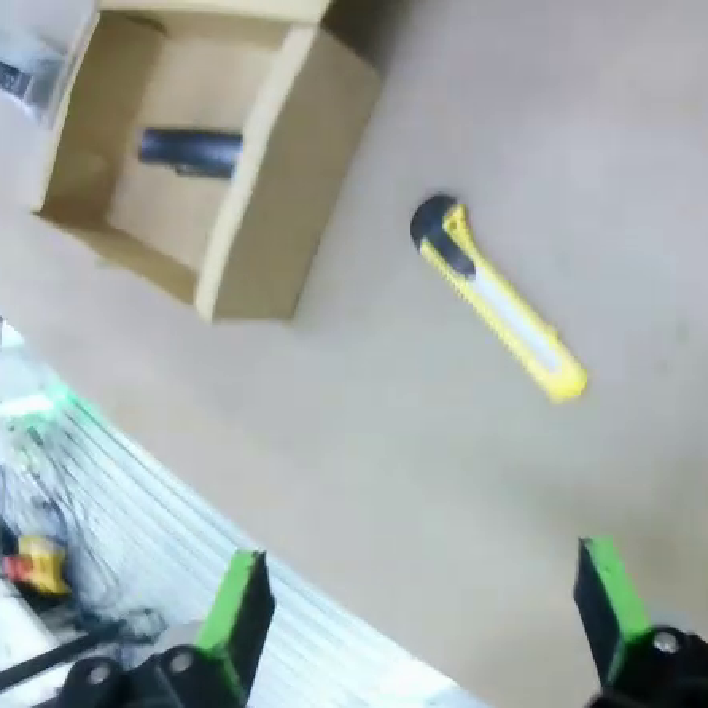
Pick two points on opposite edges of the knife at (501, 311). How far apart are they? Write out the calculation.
Actual size ~ 14.5 cm
Edge pixels: (422, 202), (566, 400)
Apparent size = sqrt((566 - 422)**2 + (400 - 202)**2) = 245 px
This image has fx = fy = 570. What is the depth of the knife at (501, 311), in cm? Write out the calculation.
Depth = focal length * actual size / apparent size = 570 * 14.5 / 245 = 33.7 cm
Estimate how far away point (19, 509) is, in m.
0.87
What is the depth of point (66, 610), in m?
0.85
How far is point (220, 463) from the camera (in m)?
0.45
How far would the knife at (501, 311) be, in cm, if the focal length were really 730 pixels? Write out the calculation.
Depth = focal length * actual size / apparent size = 730 * 14.5 / 245 = 43.2 cm
